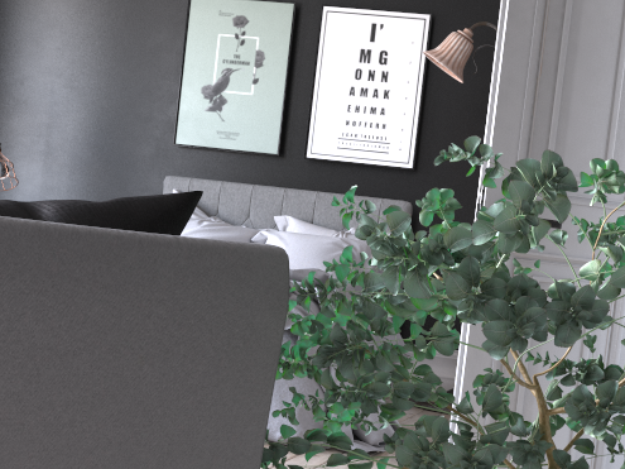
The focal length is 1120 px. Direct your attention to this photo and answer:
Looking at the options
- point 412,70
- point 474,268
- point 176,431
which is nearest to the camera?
point 474,268

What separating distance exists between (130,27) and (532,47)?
5545 mm

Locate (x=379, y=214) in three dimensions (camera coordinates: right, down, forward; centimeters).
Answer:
(46, -14, 767)

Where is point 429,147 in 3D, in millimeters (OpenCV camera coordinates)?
(812, -600, 7763)

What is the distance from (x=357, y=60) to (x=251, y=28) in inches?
31.6

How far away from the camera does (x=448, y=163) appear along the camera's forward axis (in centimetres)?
772

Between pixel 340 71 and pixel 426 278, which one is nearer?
pixel 426 278

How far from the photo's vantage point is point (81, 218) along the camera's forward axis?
134 centimetres

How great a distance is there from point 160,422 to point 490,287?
14.8 inches

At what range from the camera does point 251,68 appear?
26.6ft

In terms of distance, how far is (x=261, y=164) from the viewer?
8.09 metres

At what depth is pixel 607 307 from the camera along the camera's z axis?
3.73ft

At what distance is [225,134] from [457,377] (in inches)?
199

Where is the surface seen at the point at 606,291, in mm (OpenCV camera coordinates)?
(321, 61, 1200)

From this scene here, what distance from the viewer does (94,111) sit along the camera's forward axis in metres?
8.46

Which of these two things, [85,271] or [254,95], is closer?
[85,271]

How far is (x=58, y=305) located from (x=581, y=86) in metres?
2.49

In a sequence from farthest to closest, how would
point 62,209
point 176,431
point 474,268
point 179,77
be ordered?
point 179,77 > point 62,209 > point 176,431 > point 474,268

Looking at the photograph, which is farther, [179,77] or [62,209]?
[179,77]

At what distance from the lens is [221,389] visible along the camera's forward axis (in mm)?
1238

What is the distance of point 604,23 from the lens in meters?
3.33

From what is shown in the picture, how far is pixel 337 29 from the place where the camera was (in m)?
7.94

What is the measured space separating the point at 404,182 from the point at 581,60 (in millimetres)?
4477
